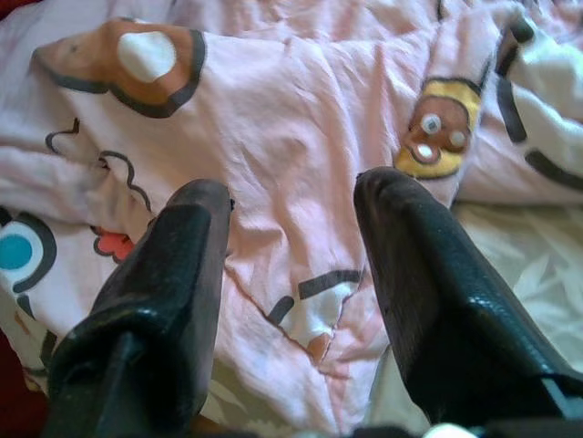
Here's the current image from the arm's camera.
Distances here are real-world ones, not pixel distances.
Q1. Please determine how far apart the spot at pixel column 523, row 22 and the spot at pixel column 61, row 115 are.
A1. 362 millimetres.

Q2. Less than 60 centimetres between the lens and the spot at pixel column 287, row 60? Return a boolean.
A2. True

